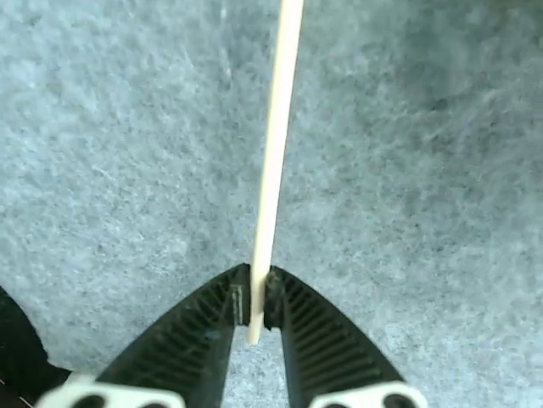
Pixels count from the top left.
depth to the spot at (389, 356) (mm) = 170
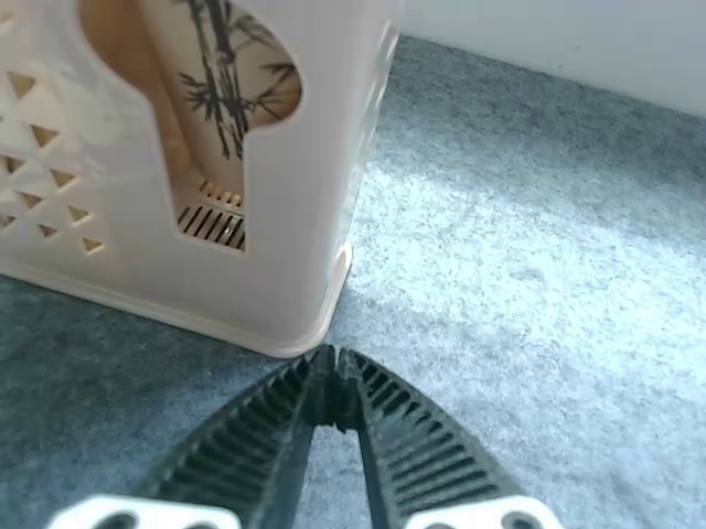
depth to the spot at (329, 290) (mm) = 201
